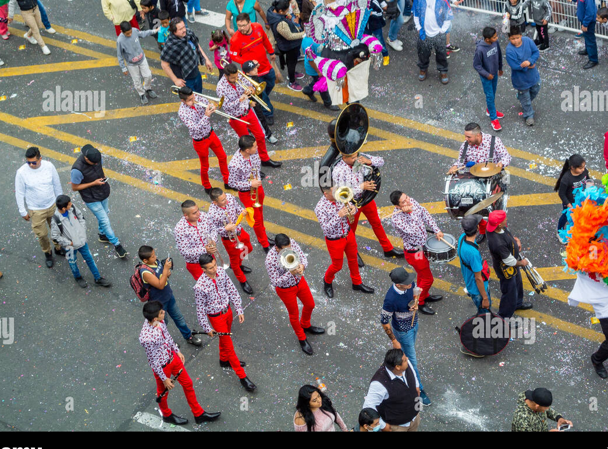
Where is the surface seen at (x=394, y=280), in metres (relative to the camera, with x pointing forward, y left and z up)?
(8.72, -0.89, -0.55)

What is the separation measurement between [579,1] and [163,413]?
846 cm

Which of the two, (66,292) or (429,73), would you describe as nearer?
(66,292)

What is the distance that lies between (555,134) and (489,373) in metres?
4.21

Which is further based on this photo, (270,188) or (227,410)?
(270,188)

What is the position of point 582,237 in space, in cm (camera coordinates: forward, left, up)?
(848, -268, -12)

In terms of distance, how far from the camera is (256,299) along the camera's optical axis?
1076cm

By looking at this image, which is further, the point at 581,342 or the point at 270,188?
the point at 270,188

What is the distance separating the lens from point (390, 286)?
1049 centimetres

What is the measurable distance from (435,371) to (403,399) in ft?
5.25

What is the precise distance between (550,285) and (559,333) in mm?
748

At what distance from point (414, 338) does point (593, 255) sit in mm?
1993

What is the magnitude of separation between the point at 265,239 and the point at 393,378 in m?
3.61

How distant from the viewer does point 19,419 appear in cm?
967

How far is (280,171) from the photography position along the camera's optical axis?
41.0 feet

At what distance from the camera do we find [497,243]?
365 inches

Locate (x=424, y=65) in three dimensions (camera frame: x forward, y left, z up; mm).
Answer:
(13368, -1820, 2406)

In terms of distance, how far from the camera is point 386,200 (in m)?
11.7

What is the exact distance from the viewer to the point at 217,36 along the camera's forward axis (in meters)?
12.6

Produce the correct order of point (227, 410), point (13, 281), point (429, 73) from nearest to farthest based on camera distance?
point (227, 410) → point (13, 281) → point (429, 73)

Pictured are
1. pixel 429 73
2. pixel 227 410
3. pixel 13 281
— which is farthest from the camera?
pixel 429 73

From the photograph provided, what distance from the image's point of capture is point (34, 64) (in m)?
14.8

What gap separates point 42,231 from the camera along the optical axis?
1130 centimetres
